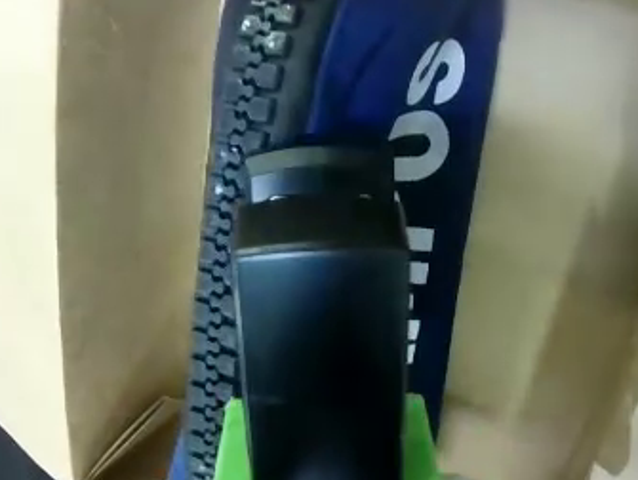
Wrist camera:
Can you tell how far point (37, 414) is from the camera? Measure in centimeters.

Point (37, 414) sits about 26.3 centimeters away.

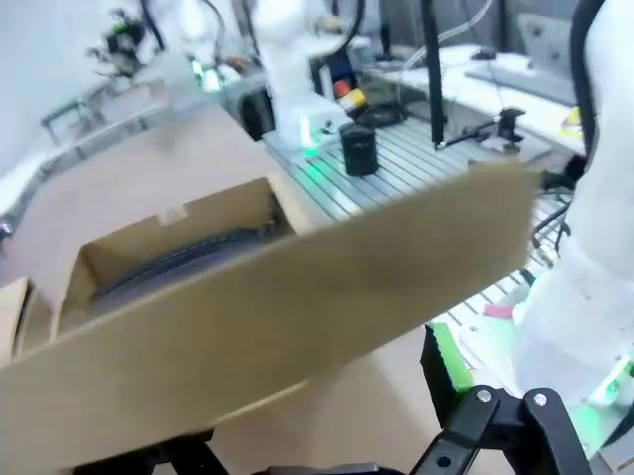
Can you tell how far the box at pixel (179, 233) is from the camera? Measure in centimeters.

The box at pixel (179, 233) sits about 35.5 centimeters away.

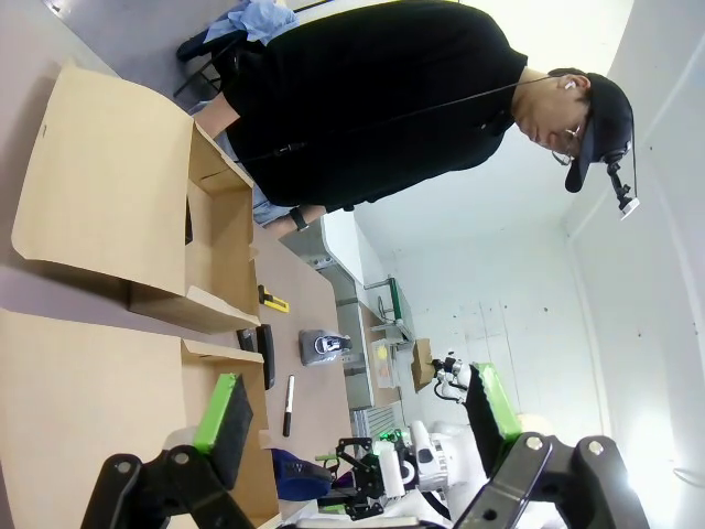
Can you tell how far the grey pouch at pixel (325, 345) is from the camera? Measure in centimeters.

The grey pouch at pixel (325, 345) sits about 95.1 centimeters away.

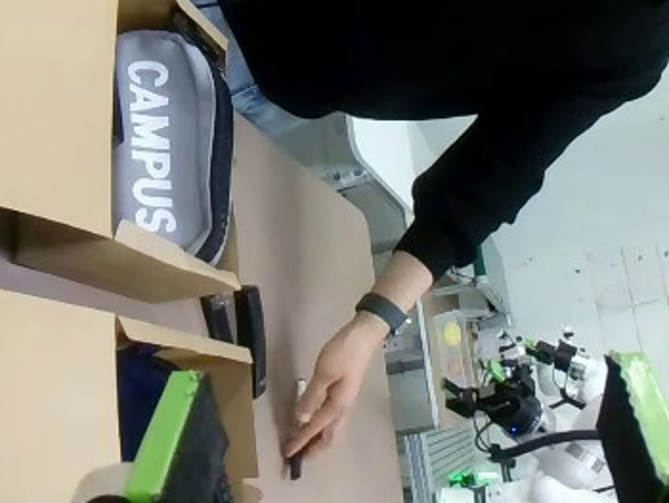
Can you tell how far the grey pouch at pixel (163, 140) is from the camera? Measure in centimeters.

The grey pouch at pixel (163, 140) sits about 51.6 centimeters away.

